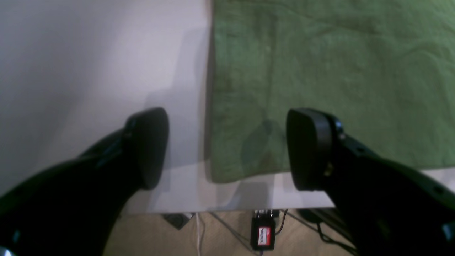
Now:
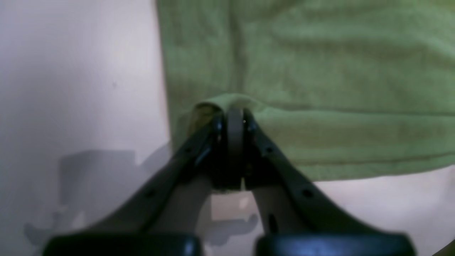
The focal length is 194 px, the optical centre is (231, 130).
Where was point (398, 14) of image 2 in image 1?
out of view
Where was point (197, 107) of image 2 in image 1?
moved
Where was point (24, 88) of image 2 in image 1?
out of view
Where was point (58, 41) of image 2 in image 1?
out of view
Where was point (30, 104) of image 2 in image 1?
out of view
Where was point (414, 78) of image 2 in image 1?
out of view
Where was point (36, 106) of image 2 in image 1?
out of view
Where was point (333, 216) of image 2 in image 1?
on the gripper
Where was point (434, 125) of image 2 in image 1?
out of view
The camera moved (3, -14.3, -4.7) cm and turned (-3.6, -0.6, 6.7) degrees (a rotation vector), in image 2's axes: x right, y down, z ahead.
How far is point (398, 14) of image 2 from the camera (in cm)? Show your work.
In image 1: out of view, so can't triangulate
Estimated depth: about 16.5 cm
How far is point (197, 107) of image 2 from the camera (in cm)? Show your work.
In image 1: it moved, so can't triangulate
Estimated depth: about 13.9 cm
